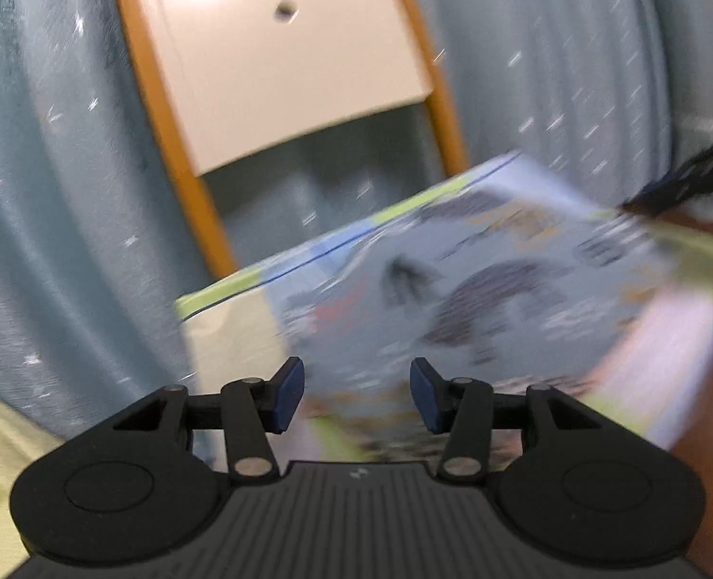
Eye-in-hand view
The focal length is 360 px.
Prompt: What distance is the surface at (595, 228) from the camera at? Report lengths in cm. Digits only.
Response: 22.2

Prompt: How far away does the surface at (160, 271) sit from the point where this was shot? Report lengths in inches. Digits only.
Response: 15.9

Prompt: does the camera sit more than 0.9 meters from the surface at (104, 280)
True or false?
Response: False.

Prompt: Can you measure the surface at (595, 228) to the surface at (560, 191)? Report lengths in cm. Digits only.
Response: 20.3

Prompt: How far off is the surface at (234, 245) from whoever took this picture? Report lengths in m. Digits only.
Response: 0.465

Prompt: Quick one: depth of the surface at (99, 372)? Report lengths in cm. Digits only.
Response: 37.4

